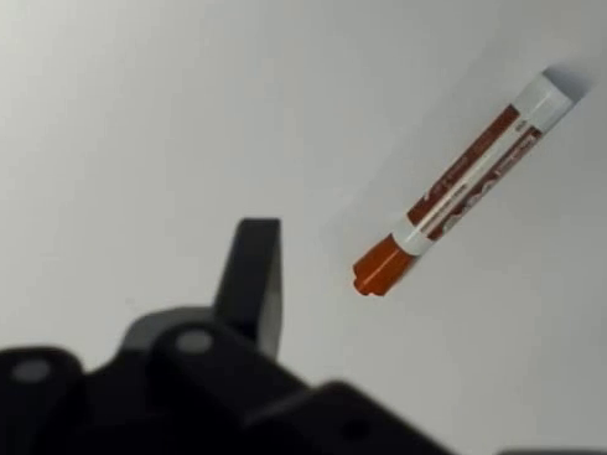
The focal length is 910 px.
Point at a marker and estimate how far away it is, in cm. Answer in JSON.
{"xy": [538, 108], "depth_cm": 37.8}
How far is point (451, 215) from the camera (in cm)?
39.2
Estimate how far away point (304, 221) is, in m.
0.399
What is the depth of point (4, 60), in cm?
38.4
